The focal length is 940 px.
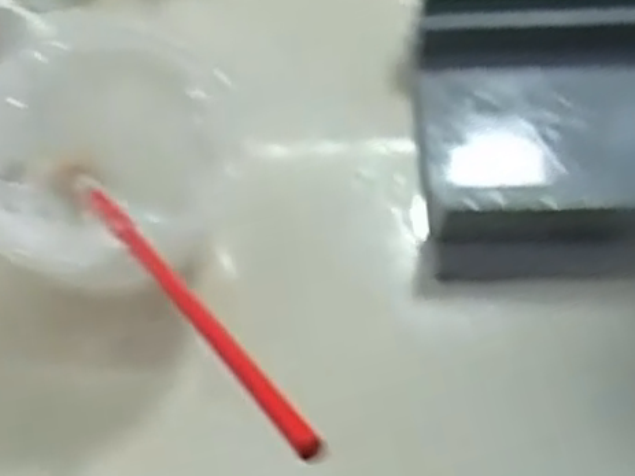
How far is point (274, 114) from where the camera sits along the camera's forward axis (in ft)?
1.487

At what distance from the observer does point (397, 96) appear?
45.7cm

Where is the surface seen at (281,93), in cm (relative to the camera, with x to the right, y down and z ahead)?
(-1.8, -6.9, 46.2)

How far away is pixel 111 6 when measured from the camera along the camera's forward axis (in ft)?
1.559

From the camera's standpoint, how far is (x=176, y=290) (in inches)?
11.24

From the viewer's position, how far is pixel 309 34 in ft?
1.575

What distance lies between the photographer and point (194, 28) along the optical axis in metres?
0.477

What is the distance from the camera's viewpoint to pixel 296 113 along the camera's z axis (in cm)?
45.5

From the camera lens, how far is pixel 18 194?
15.16 inches

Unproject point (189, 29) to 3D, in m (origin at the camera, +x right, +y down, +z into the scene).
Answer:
(-0.065, -0.104, 0.477)

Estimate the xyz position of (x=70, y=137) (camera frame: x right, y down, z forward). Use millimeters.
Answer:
(-108, -44, 409)

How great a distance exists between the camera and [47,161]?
402mm
